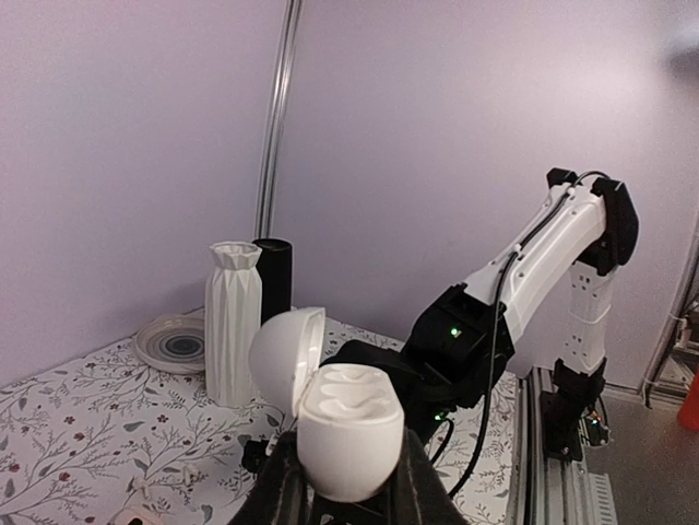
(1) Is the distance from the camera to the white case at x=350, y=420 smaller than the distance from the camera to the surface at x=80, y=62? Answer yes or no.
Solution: yes
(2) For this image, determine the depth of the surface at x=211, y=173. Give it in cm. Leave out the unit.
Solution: 76
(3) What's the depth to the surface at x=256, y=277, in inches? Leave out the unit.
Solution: 19
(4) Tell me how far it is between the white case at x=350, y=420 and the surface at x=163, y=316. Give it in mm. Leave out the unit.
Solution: 722
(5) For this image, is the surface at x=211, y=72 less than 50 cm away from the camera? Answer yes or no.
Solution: no
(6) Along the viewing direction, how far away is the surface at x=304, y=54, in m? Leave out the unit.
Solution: 0.85
